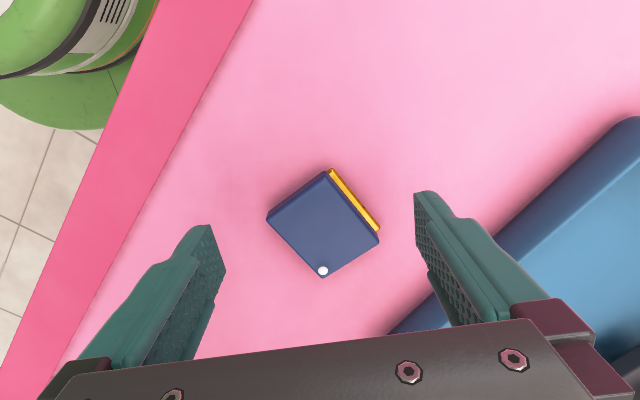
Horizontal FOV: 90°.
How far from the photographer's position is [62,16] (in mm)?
353

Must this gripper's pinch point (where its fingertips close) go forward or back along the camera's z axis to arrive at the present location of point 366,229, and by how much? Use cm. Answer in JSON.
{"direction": "forward", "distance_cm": 3.0}

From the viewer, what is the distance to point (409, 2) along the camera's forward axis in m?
0.148

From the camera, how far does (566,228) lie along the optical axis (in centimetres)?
19.5

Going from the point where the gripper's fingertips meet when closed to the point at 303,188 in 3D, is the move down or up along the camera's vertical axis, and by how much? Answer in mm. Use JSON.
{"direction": "up", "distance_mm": 23}

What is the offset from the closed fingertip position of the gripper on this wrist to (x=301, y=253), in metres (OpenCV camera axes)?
(-0.008, 0.016, 0.036)

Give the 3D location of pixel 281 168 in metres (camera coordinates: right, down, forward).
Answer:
(-0.022, -0.018, 0.182)

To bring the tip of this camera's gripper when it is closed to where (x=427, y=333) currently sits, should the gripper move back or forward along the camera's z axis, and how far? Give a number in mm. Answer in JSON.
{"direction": "back", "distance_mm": 91}

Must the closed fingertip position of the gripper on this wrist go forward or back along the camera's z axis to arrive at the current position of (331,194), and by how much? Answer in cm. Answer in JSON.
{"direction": "forward", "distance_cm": 2.1}

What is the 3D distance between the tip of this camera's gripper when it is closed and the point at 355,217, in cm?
3.5

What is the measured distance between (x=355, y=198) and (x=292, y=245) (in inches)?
1.81

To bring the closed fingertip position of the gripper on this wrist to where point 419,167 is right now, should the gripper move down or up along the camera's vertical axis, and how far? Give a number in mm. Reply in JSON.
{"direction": "up", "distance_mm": 35}

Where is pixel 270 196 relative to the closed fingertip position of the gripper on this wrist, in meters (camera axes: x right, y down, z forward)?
(-0.027, -0.018, 0.036)

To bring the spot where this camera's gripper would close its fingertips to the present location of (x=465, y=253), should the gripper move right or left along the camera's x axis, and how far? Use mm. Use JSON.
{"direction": "right", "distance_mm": 48}

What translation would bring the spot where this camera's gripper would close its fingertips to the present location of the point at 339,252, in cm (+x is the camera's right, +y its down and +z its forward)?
(1.4, 1.5, 3.6)

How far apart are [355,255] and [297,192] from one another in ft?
0.169

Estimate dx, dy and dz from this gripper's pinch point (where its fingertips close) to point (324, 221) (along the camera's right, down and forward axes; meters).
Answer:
(0.005, -0.004, 0.028)

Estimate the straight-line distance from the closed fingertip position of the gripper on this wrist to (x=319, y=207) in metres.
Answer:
0.027

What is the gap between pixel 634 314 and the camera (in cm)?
22.4

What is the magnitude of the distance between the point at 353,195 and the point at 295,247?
0.150 ft
